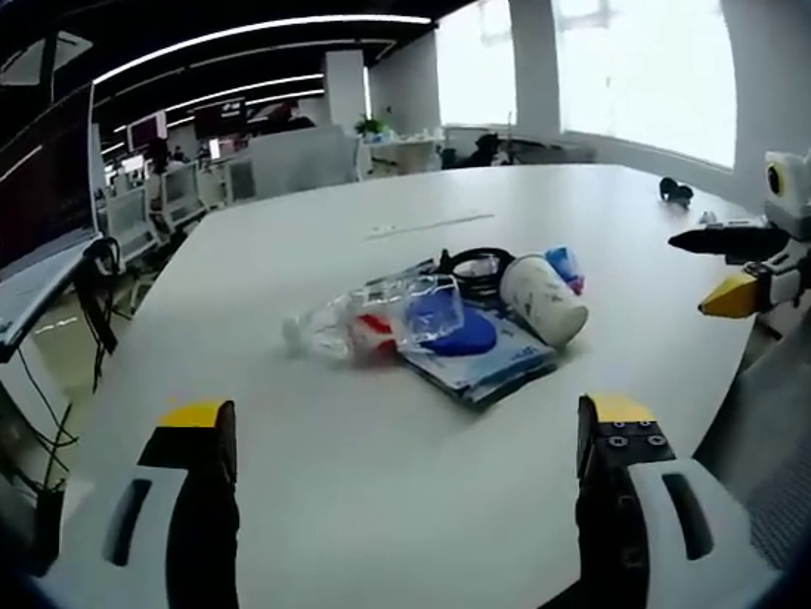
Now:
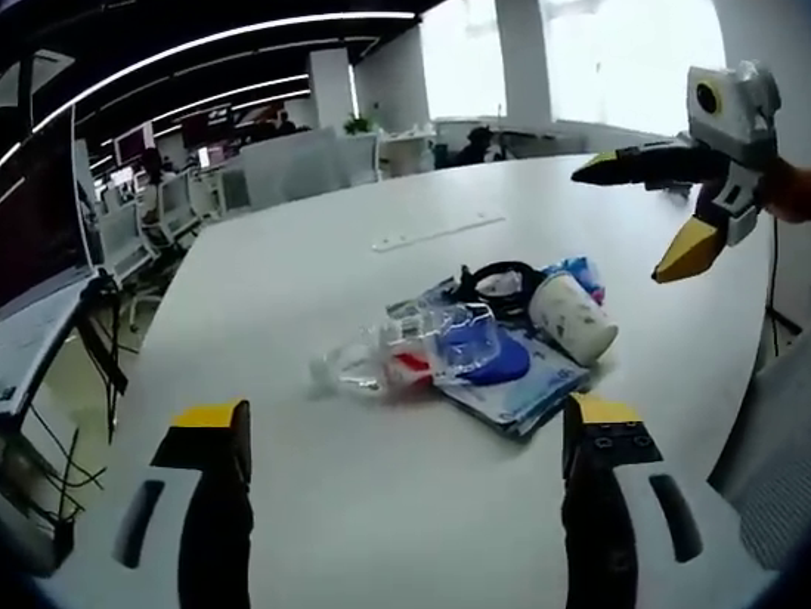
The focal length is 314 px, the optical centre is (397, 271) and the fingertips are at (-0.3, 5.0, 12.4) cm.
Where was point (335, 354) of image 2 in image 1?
[307, 317]
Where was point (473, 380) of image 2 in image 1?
[436, 350]
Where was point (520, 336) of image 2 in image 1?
[491, 315]
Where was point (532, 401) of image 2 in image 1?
[489, 371]
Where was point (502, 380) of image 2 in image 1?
[467, 353]
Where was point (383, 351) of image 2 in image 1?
[348, 312]
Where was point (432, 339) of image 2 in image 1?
[399, 307]
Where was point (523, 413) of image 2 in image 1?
[477, 380]
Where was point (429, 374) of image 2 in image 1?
[391, 339]
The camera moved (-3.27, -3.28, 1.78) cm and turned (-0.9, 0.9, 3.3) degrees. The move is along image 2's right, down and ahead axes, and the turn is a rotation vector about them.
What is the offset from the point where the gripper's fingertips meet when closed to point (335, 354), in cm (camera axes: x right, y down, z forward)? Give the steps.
Same point in image 1: (307, 317)
Lens distortion: small
Corrected for the turn = (307, 317) rotated by (0.9, -0.9, -3.3) degrees = (305, 317)
Disparity in y = 317 - 354 = -37 px
Pixels from centre = 317 - 271 = 46 px
Depth = (focal length * move down - pixels from centre * move ahead) / disparity = (314 * (-3.28) - 46 * 1.78) / (-37) = (-1029.92 - 81.88) / (-37) = -1111.8 / (-37) = 30.0 cm
Right of the camera: about -6.1 cm
Down from the camera: about 8.3 cm
From the fingertips = (right, down, depth) - fingertips = (-6.1, 8.3, 30.0) - (-0.3, 5.0, 12.4) = (-5.8, 3.3, 17.6) cm
If I closed now, would that point be between the fingertips? no
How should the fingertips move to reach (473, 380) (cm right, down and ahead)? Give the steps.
Same point in image 1: (436, 350)
Lens distortion: too large to triangulate
Depth by eye: about 26.9 cm
Right of the camera: about 7.0 cm
Down from the camera: about 10.0 cm
From the fingertips = (right, down, depth) - fingertips = (7.0, 10.0, 26.9) - (-0.3, 5.0, 12.4) = (7.3, 5.0, 14.5) cm
If I closed now, would that point be between the fingertips? no
